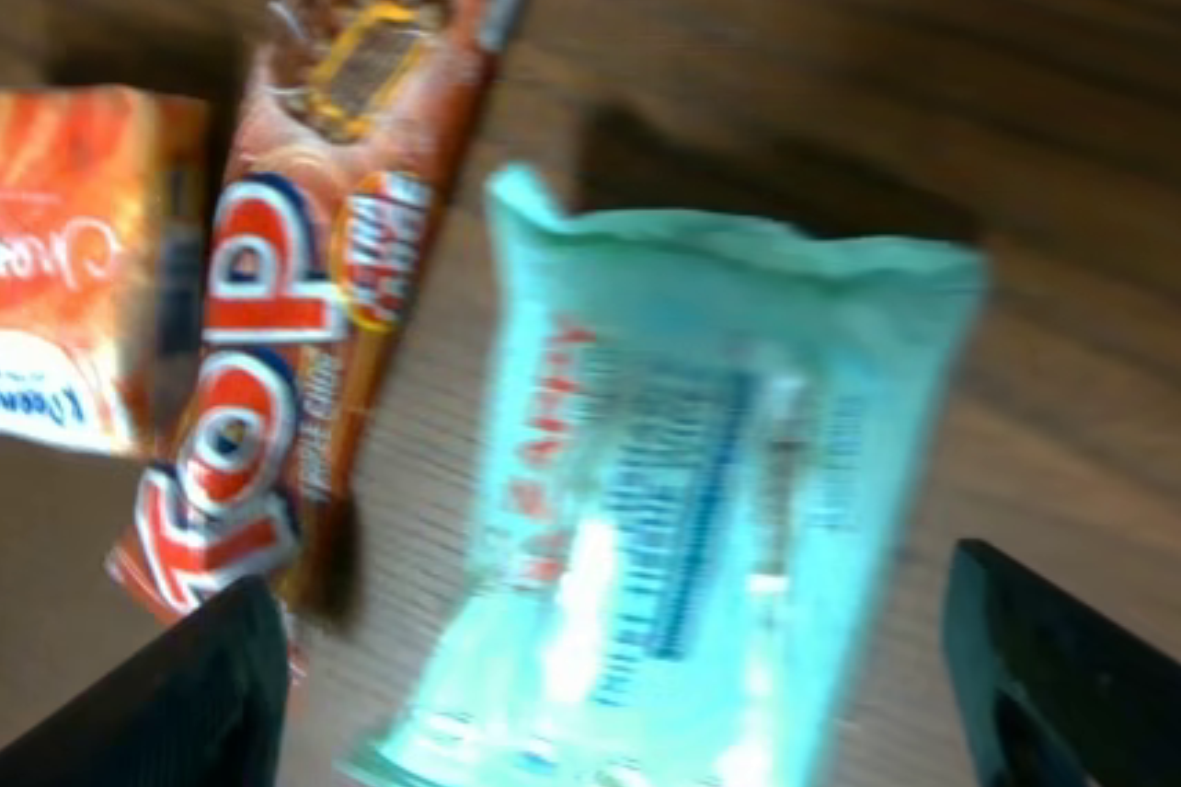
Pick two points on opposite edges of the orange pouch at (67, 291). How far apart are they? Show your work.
Real size ≈ 7.1 cm
Edge pixels: (67, 89), (67, 448)
Size in the image = 448 - 89 = 359 px
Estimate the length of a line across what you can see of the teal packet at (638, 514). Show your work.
Real size ≈ 6.9 cm
Edge pixels: (477, 473), (886, 578)
Size in the image = √((886 - 477)² + (578 - 473)²) = 422 px
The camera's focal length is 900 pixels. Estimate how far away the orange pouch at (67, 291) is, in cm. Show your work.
Distance from the camera = focal length × real size / size in the image = 900 × 7.1 / 359 = 17.8 cm
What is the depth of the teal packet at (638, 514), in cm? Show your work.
Distance from the camera = focal length × real size / size in the image = 900 × 6.9 / 422 = 14.7 cm
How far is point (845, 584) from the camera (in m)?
0.14
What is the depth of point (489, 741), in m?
0.15
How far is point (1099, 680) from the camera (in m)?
0.07
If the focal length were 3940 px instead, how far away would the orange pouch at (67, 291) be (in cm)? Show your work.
Distance from the camera = focal length × real size / size in the image = 3940 × 7.1 / 359 = 77.9 cm
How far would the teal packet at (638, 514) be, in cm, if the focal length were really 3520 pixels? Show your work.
Distance from the camera = focal length × real size / size in the image = 3520 × 6.9 / 422 = 57.6 cm
